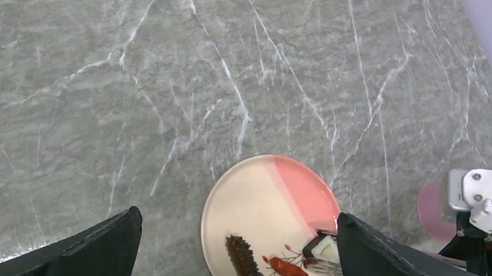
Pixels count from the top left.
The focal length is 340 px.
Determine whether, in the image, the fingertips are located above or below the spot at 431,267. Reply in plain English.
The fingertips appear above the spot at 431,267 in the image.
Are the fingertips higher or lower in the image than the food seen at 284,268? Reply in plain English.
The fingertips are higher in the image.
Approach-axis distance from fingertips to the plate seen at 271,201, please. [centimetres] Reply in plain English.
The plate seen at 271,201 lies ahead of the gripper tips, along the gripper axis, by 19.1cm.
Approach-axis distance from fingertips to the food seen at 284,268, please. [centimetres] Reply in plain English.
The food seen at 284,268 lies ahead of the gripper tips, along the gripper axis, by 10.7cm.
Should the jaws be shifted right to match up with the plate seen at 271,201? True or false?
true
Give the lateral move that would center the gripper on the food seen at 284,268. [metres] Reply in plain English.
The lateral move that lines the hand up with the food seen at 284,268 is 0.046m to the right.
